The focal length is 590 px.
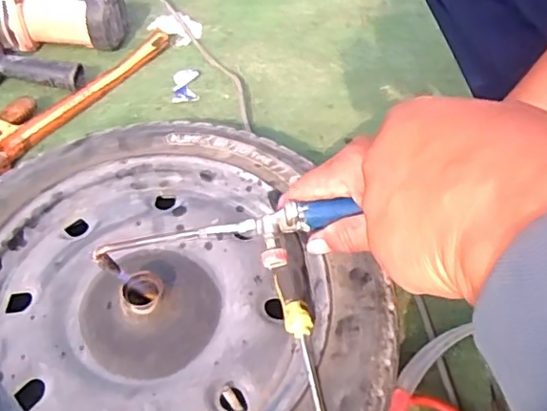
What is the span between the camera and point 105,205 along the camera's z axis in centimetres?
61.7

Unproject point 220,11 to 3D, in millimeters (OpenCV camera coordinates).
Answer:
(-87, -313, 950)

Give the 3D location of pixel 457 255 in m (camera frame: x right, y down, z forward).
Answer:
(0.071, 0.019, 0.230)

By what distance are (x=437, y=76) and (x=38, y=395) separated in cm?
65.6

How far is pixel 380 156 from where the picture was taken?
28.2 centimetres

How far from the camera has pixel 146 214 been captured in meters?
0.586

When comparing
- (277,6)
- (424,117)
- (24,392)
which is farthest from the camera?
(277,6)

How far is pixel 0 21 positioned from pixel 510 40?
66.9cm

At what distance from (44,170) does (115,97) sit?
0.237 meters

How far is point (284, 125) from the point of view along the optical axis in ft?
2.491

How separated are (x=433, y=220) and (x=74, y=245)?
16.15 inches

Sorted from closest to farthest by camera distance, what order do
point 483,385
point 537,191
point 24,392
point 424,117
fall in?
1. point 537,191
2. point 424,117
3. point 24,392
4. point 483,385

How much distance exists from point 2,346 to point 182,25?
22.97 inches

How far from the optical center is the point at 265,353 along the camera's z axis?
19.53 inches

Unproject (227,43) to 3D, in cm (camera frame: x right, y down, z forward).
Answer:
(-7.0, -24.8, 89.8)

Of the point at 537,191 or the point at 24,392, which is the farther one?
the point at 24,392

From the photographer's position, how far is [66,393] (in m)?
0.473

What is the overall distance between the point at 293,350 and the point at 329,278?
2.73 inches

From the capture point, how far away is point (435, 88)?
838mm

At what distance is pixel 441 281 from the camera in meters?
0.250

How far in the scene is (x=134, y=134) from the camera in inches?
24.77

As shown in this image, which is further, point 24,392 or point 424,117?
point 24,392

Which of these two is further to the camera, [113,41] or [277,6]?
[277,6]
